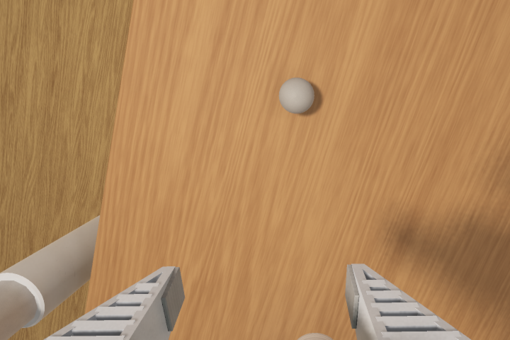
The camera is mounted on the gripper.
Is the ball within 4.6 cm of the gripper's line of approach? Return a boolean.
true

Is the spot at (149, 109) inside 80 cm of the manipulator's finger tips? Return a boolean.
true

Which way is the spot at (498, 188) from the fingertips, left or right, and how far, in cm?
26.0 cm to the right to line up with the spot at (498, 188).

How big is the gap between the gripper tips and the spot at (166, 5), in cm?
37.7 cm, roughly.

